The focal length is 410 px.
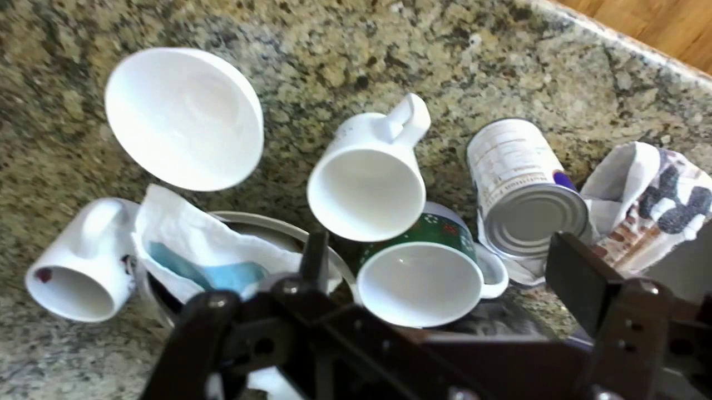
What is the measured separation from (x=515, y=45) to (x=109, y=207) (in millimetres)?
400

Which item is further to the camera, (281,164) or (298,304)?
(281,164)

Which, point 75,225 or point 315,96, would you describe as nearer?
point 315,96

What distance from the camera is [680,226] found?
356mm

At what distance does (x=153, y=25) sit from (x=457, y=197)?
1.076 ft

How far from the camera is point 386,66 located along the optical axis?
356 millimetres

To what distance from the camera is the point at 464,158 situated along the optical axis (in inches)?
15.98

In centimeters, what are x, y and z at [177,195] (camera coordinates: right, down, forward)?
(-17.4, -0.5, 39.0)

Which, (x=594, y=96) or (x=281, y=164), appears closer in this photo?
(x=594, y=96)

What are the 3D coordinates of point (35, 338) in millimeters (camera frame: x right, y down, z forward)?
(-442, 189, 558)

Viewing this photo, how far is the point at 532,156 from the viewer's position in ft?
1.034

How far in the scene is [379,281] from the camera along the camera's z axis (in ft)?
1.429

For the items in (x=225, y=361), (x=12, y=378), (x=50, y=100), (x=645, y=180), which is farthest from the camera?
(x=12, y=378)

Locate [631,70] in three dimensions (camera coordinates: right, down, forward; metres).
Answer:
(0.230, -0.110, 0.345)

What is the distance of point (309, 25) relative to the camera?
0.340 m

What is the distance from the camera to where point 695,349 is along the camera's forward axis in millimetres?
112

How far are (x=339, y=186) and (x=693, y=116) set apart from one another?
1.057ft

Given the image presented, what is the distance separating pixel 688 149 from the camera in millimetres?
384

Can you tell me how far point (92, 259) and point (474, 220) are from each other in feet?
1.286

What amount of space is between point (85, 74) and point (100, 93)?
0.062ft

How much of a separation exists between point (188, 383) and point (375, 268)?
0.355 m

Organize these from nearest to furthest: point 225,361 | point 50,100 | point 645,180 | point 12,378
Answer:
point 225,361 → point 645,180 → point 50,100 → point 12,378

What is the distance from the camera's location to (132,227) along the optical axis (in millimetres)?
424
